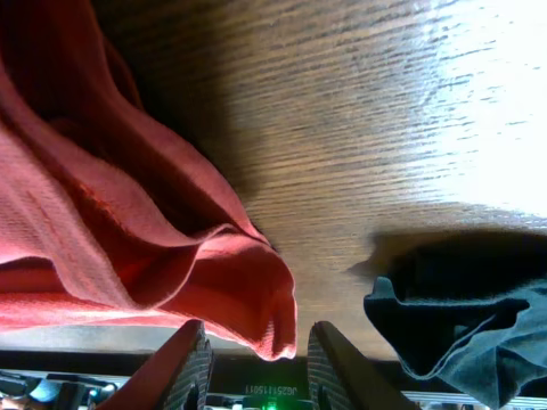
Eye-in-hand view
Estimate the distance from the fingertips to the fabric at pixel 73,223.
About 5.7 cm
